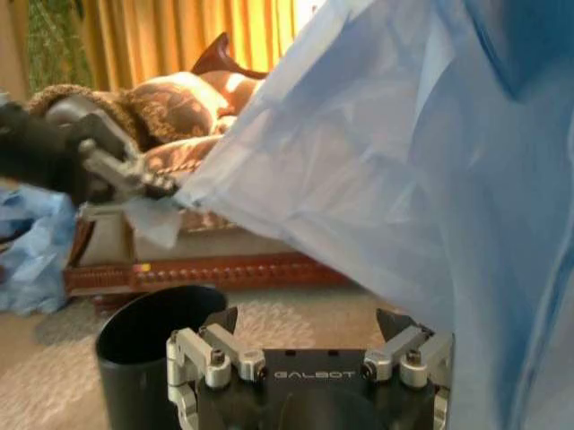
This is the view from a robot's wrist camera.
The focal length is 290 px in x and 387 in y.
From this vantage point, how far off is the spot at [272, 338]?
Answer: 89 centimetres
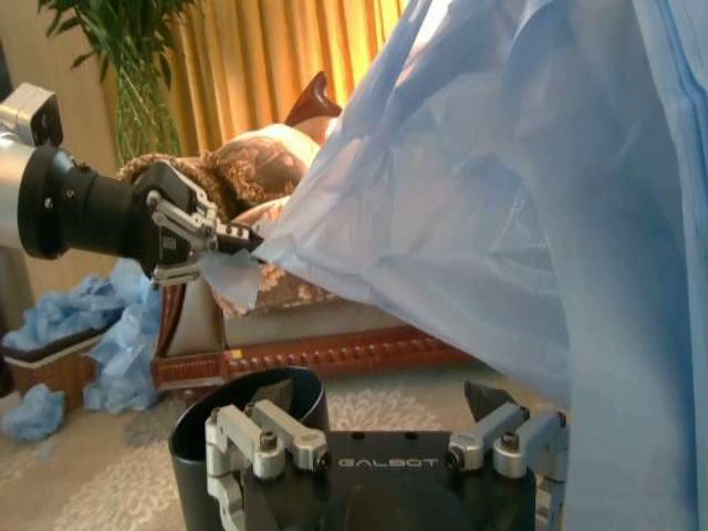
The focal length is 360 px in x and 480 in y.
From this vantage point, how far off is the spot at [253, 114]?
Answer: 256 centimetres
